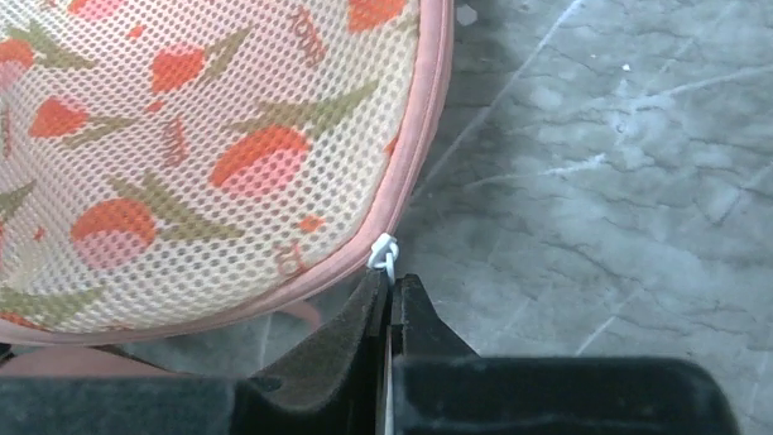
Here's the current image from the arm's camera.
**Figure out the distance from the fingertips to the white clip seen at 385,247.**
approx 13 millimetres

